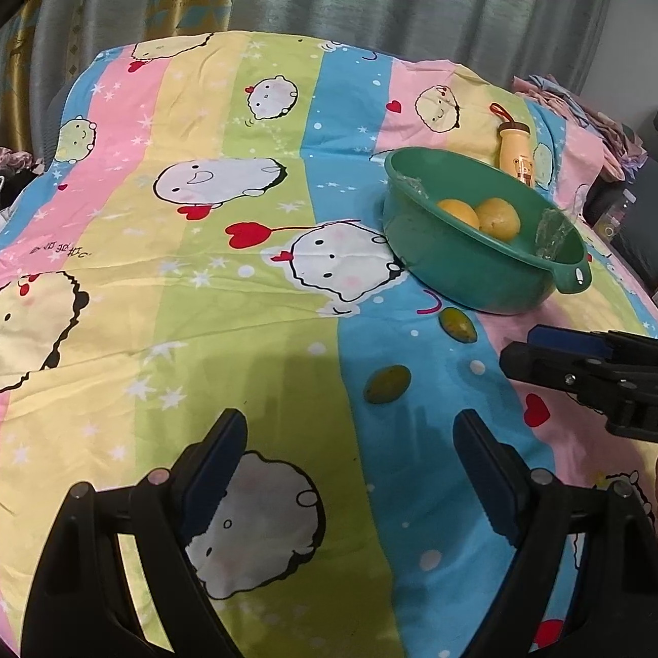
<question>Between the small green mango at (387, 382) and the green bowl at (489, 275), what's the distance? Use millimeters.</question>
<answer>Approximately 107 mm.</answer>
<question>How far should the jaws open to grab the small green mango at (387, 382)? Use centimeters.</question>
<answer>Approximately 2.0 cm.</answer>
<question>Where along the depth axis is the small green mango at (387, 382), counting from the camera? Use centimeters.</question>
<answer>Approximately 17.2 cm.</answer>
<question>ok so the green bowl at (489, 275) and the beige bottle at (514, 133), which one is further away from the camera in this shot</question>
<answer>The beige bottle.</answer>
